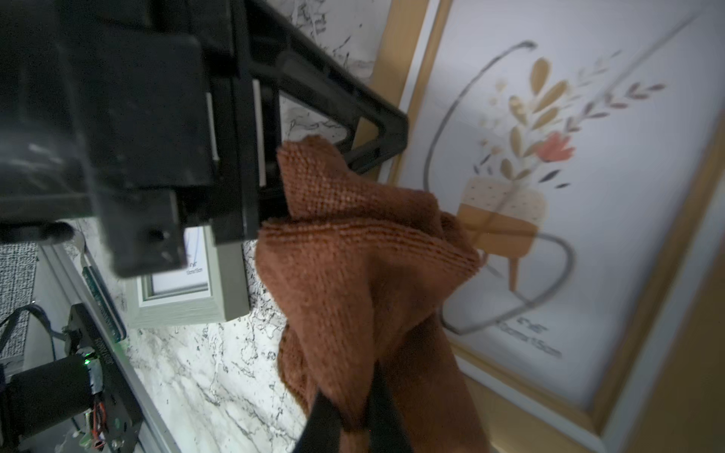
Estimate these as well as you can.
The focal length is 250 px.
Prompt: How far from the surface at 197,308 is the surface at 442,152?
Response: 20.1 centimeters.

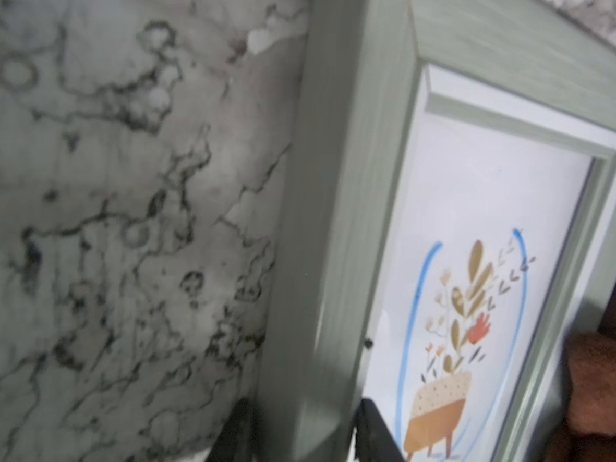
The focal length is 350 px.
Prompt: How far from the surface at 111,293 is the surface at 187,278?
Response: 1.5 centimeters.

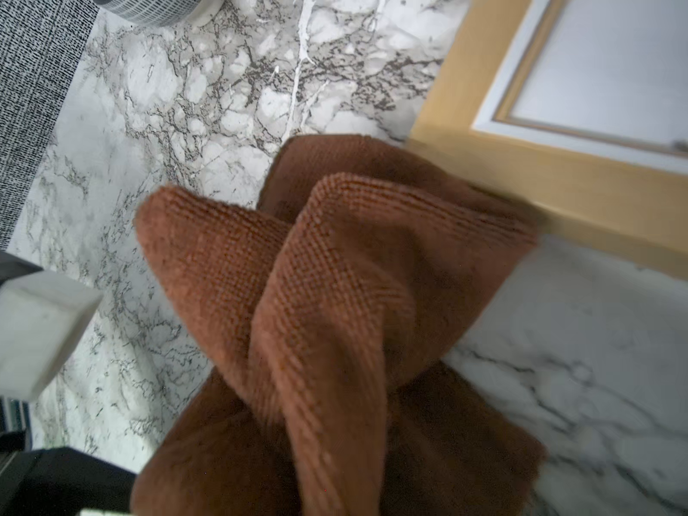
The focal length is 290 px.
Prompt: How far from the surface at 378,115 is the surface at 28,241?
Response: 45.2 centimeters.

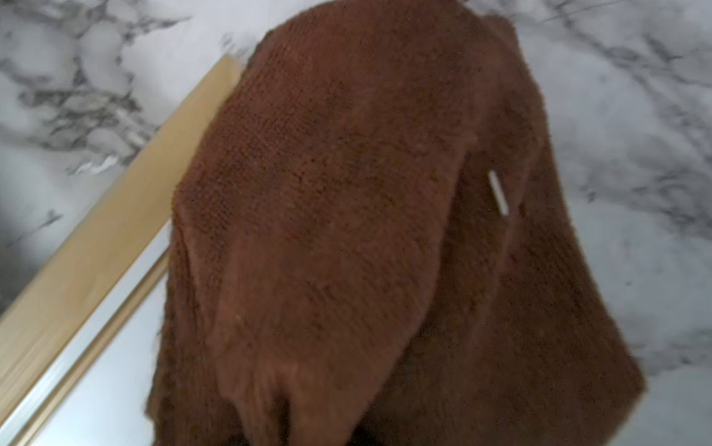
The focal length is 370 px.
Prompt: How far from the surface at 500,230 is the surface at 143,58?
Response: 11.9 centimeters.

